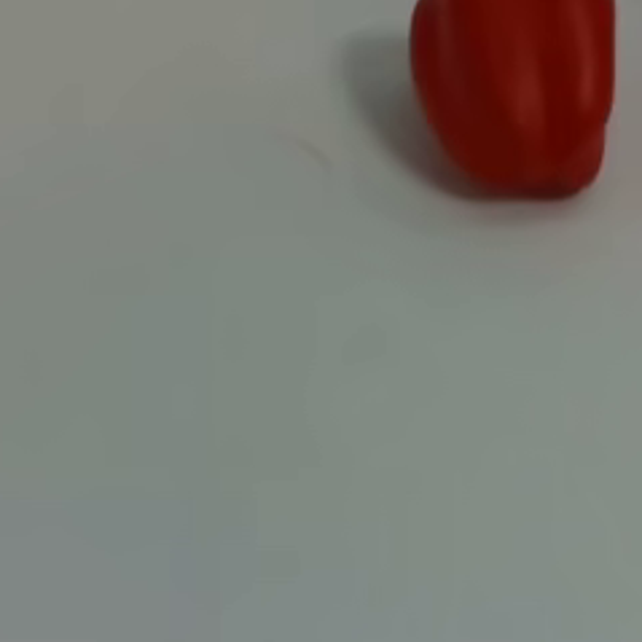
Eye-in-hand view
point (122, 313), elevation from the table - 0 cm
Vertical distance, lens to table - 37 cm
